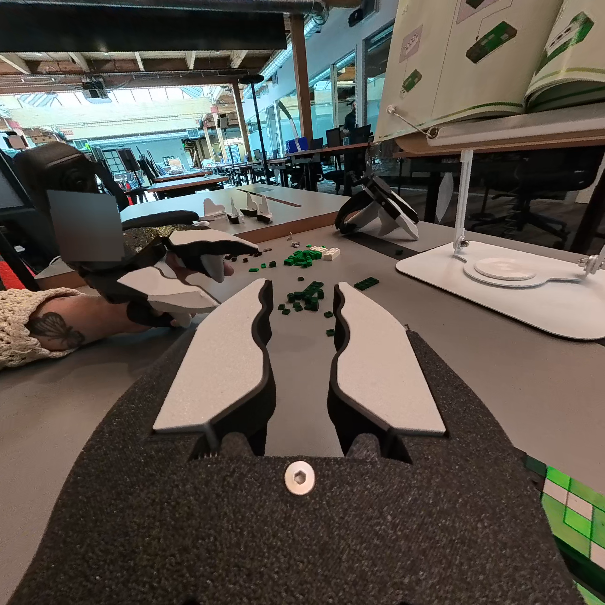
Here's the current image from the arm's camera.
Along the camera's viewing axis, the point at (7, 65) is 4.76 metres out.
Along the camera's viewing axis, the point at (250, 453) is 0.06 metres out.
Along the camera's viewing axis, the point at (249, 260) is 0.48 metres out.
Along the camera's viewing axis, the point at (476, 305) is 0.28 metres out.
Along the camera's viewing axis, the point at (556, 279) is 0.29 metres out.
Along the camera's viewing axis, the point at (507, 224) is 2.24 metres out.
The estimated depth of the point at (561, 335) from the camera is 0.22 metres.
